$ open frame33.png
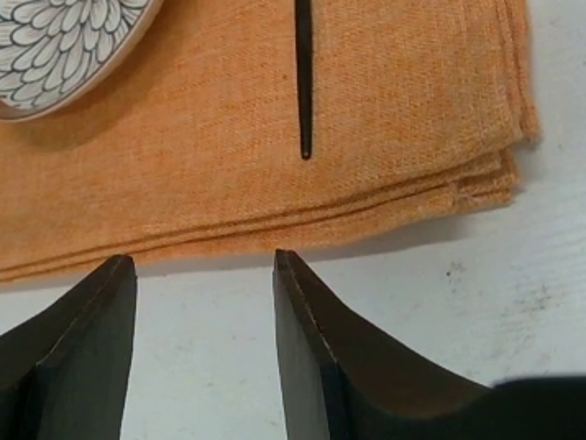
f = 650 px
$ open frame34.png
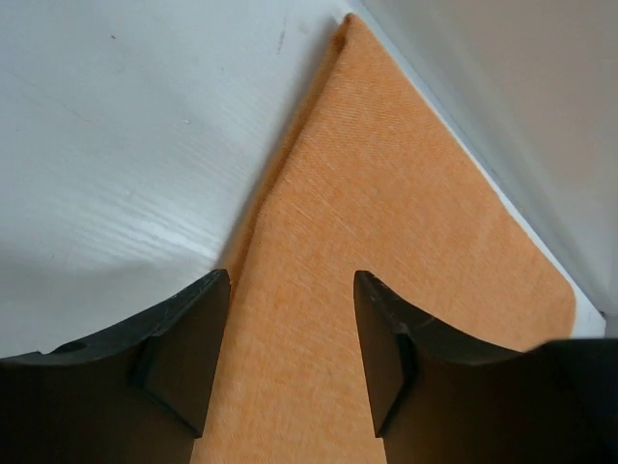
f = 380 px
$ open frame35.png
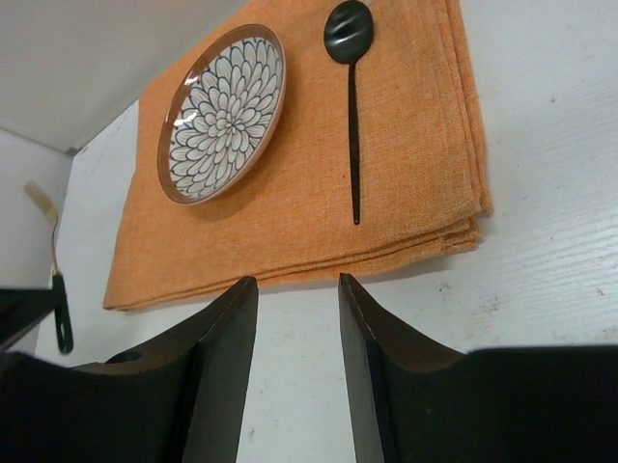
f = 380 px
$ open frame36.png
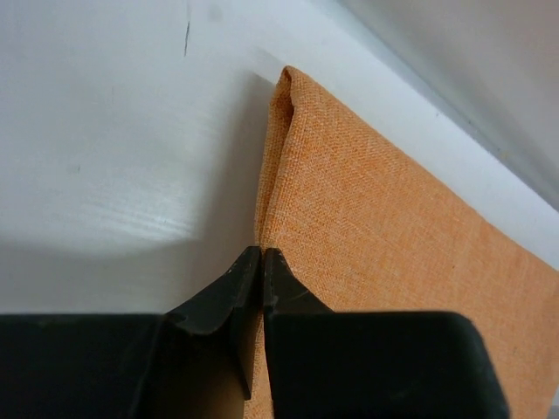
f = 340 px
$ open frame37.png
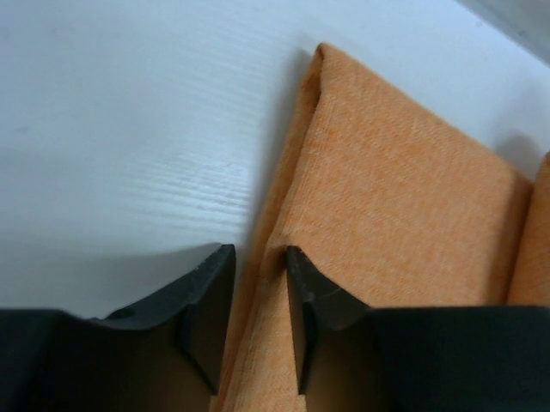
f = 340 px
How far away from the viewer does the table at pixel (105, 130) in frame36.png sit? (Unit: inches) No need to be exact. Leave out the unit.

6

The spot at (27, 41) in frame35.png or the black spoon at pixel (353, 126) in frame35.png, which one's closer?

black spoon at pixel (353, 126) in frame35.png

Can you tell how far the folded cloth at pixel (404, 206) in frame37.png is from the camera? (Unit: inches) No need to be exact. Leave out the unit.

7

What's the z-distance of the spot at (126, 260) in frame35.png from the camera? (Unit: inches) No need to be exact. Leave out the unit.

19

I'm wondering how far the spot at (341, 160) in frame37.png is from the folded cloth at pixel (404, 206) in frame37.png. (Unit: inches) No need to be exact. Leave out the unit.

2

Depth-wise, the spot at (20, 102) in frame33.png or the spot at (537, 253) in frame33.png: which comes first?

spot at (537, 253) in frame33.png

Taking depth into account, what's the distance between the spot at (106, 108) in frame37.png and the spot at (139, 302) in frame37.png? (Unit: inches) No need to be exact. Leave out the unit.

3

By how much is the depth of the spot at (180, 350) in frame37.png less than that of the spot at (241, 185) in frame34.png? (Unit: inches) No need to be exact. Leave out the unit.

6

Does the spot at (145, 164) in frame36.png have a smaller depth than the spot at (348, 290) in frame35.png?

No.

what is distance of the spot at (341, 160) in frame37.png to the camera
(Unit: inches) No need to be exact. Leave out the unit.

6

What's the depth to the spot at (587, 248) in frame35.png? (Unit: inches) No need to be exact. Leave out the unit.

8

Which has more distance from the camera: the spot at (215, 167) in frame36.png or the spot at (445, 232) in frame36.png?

spot at (445, 232) in frame36.png

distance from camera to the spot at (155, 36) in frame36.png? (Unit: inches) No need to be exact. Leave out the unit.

6

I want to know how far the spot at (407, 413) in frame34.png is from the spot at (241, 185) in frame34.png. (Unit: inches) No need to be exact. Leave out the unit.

7

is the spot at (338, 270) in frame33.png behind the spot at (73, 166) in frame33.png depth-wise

No.

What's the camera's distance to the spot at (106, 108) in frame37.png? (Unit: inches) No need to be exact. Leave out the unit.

5

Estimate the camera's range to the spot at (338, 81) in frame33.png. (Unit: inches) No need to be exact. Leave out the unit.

11

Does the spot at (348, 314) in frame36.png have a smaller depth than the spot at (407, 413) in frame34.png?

Yes.

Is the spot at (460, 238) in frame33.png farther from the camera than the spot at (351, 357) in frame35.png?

Yes.

